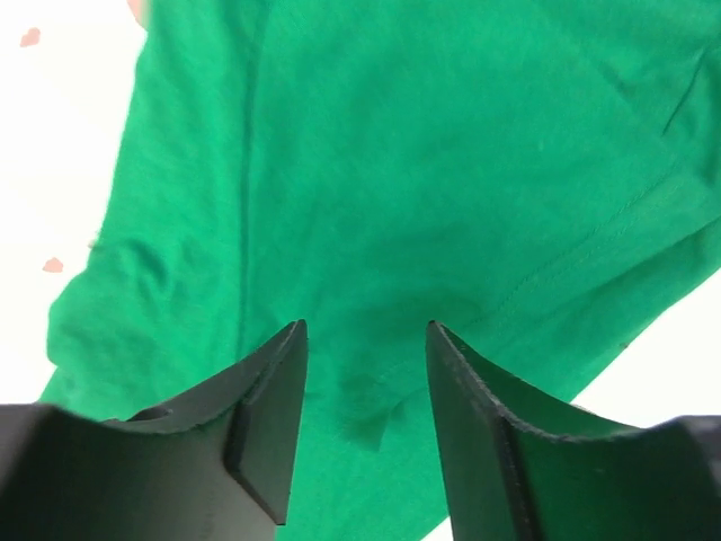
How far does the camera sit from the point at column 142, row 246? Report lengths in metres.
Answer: Around 0.213m.
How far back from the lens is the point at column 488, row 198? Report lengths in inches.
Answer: Around 6.8in.
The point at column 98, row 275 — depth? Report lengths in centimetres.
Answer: Around 22.3cm.
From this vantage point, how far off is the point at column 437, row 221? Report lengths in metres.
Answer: Around 0.180m.
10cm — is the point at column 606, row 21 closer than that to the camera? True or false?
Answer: False.
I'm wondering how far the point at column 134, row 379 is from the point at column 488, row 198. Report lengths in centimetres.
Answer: Around 19.9cm.
